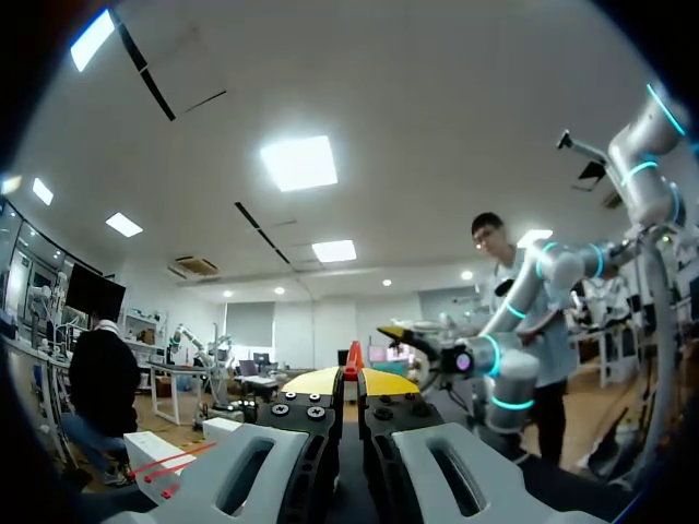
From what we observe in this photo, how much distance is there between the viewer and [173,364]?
344.8 centimetres

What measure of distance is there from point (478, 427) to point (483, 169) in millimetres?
2382

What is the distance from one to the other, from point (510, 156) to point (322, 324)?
476.3 centimetres

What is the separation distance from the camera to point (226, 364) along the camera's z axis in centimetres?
263.7

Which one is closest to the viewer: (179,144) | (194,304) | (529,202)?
(179,144)

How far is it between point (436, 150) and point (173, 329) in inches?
224.32

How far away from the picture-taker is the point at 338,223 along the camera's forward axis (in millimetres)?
2897

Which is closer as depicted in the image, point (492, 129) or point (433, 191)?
point (492, 129)

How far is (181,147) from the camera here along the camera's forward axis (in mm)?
1413

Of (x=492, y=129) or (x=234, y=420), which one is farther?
(x=234, y=420)

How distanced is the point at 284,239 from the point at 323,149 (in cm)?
171.1

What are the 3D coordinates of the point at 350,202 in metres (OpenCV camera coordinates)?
(-0.050, -0.760, 2.529)

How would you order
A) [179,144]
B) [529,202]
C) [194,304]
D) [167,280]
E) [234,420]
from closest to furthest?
1. [179,144]
2. [234,420]
3. [529,202]
4. [167,280]
5. [194,304]

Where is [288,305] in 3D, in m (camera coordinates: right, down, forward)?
(-1.576, 0.846, 5.371)

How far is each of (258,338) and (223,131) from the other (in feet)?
15.73

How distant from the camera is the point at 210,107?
115.9 centimetres

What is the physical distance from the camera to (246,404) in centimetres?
224.8

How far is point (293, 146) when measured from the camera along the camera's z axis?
164.9cm

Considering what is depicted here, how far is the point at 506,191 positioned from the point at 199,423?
4.75 m

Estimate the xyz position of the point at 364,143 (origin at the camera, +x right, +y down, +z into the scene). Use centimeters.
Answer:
(8.3, -108.2, 177.0)

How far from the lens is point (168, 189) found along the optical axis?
1.83 meters

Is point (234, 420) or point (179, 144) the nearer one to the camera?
point (179, 144)

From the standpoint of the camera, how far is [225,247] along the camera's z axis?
3156mm
